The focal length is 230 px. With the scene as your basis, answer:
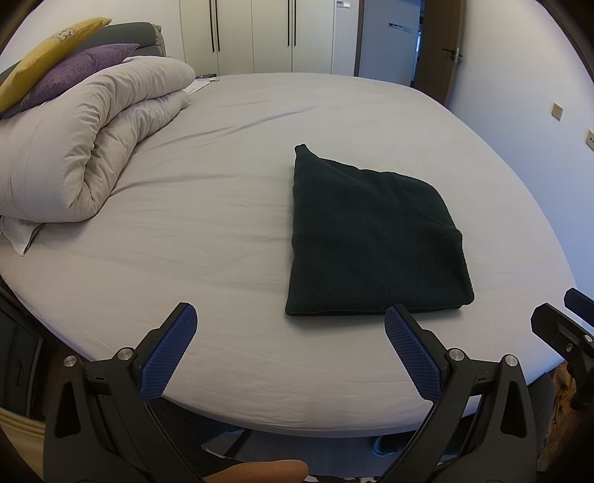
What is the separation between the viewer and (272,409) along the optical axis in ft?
0.523

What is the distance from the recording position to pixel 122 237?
10.67 inches

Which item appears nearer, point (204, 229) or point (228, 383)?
point (228, 383)

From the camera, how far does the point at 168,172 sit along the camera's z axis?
360mm

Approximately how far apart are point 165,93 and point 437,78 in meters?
2.615

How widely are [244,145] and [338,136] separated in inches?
7.47

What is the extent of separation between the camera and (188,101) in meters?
0.671

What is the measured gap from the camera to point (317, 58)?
1.713 m

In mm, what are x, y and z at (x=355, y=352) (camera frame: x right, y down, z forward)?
(60, 105, 192)

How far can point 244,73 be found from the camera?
182.7 cm

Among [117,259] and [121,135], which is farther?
[121,135]

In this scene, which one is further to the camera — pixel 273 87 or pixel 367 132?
pixel 273 87

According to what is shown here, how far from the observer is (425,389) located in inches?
2.57

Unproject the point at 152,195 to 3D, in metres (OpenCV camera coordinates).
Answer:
(-0.229, -0.073, 0.325)

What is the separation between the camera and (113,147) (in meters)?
0.329

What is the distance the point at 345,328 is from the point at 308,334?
3.7cm

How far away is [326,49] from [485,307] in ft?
7.816
